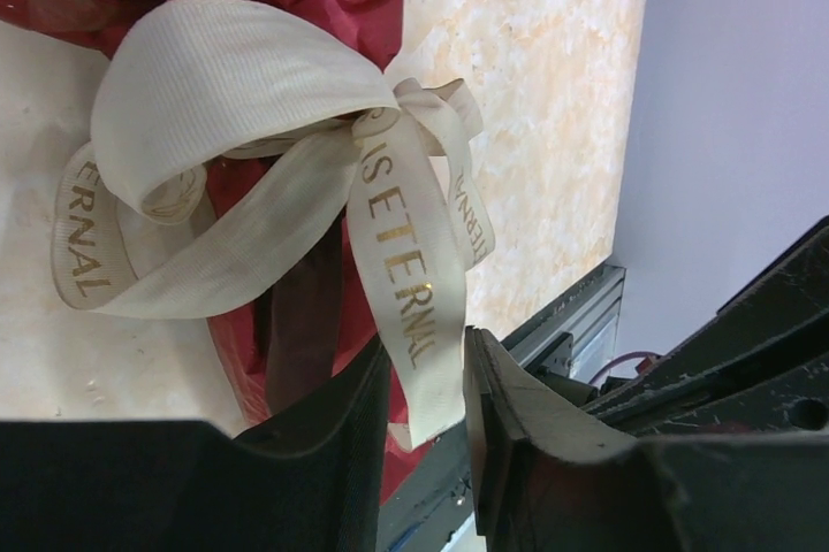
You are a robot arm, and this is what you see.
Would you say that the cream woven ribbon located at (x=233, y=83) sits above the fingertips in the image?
Yes.
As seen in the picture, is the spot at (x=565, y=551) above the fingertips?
No.
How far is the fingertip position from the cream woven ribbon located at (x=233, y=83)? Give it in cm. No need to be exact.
About 9 cm.
